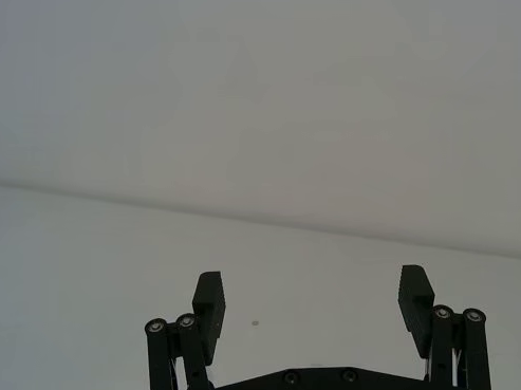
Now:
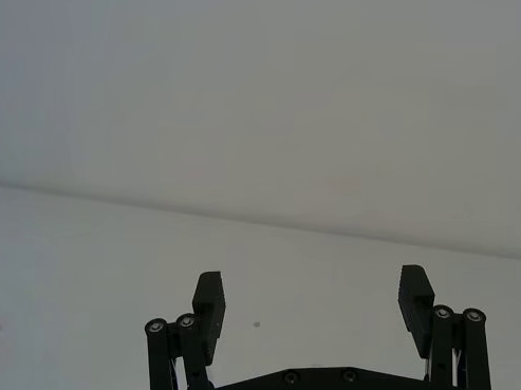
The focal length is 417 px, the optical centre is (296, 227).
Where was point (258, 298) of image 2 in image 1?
[257, 297]
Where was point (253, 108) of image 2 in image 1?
[251, 106]
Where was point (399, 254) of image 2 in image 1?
[399, 253]
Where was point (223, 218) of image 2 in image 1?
[222, 217]
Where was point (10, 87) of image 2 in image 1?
[7, 85]
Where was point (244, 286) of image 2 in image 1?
[243, 285]
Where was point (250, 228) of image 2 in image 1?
[249, 227]
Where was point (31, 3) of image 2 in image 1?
[28, 1]
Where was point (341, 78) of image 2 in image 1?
[341, 76]
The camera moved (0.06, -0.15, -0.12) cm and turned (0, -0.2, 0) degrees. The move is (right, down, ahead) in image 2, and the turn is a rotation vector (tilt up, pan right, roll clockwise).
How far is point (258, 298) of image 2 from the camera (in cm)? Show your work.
Same point in image 1: (257, 297)
Lens distortion: small
With the camera's turn undone = (257, 297) rotated by (0, 0.2, 0) degrees = (258, 297)
Parallax in y = 297 - 298 = -1 px, too small to triangulate
Depth by eye ~ 37.1 cm
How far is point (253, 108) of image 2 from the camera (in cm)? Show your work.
Same point in image 1: (251, 106)
Lens distortion: small
With the camera's turn undone = (251, 106) rotated by (0, 0.2, 0) degrees = (252, 106)
Parallax in y = 106 - 108 = -2 px, too small to triangulate
Depth by eye ~ 40.5 cm
